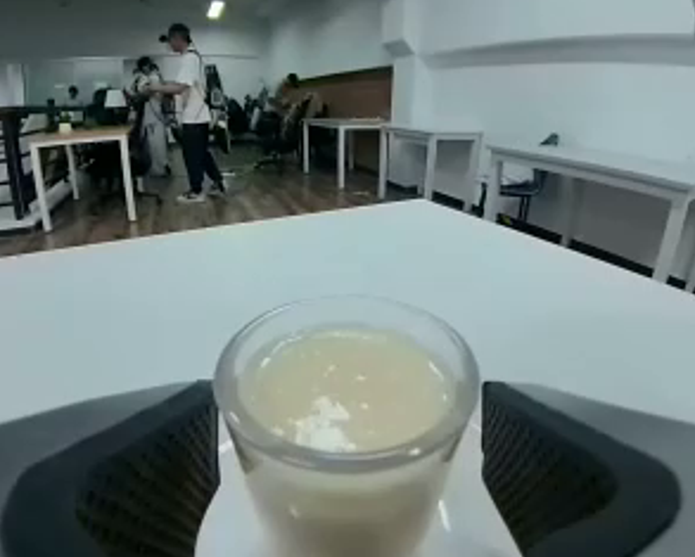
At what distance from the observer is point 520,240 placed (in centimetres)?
40.6

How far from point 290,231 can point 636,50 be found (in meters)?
2.370

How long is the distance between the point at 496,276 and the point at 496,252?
0.058 metres

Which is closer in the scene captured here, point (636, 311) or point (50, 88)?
point (636, 311)

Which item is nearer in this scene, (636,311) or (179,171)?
(636,311)

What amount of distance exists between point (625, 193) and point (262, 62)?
5.598m

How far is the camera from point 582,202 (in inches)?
84.51

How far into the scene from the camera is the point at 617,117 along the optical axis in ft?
5.617

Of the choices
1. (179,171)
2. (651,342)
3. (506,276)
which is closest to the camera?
(651,342)

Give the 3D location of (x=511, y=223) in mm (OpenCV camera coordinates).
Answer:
(1337, -421, 2735)

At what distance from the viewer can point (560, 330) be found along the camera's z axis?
0.252 meters

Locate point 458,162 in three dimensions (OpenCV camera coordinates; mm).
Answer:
(1003, -1027, 2995)

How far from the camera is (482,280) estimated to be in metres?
0.324

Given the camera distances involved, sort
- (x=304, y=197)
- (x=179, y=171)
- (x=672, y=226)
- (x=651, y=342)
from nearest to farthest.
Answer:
(x=651, y=342)
(x=672, y=226)
(x=304, y=197)
(x=179, y=171)

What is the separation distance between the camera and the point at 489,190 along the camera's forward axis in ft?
5.817

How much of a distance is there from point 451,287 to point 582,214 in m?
2.442

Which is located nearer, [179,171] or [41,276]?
[41,276]

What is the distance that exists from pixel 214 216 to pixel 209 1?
4.469 meters

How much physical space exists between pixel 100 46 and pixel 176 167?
2.639m

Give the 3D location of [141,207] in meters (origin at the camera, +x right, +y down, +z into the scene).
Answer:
(-1.832, -0.585, 2.887)

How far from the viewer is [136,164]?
2.911 m

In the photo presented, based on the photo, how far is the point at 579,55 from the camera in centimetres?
176.2

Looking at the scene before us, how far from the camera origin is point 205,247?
0.381m
